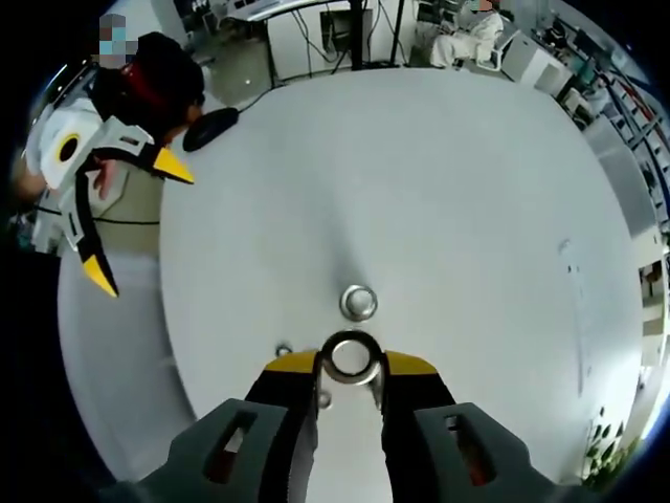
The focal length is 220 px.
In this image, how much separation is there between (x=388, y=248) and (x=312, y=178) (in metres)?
0.124

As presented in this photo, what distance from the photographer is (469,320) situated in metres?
0.210

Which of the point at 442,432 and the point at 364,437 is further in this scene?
the point at 364,437

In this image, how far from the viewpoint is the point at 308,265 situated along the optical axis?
23.0 cm

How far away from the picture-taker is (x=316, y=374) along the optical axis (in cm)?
8.3

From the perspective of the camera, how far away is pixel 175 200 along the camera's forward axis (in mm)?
260

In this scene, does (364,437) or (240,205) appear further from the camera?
(240,205)

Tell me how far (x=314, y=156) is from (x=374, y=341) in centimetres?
23.4

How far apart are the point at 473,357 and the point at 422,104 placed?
383mm

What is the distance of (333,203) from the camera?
0.810 feet

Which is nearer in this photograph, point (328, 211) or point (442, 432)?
point (442, 432)

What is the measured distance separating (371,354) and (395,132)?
285 mm

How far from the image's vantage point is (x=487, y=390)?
7.38 inches

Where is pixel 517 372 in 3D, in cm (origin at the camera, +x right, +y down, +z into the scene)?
(22.4, 14.8, 18.9)

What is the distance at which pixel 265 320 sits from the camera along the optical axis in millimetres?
217

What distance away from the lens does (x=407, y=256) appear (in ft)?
0.755

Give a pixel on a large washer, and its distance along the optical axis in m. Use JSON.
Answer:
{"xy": [351, 356], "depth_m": 0.206}

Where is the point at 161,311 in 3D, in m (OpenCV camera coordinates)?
(-0.249, 0.075, 0.225)
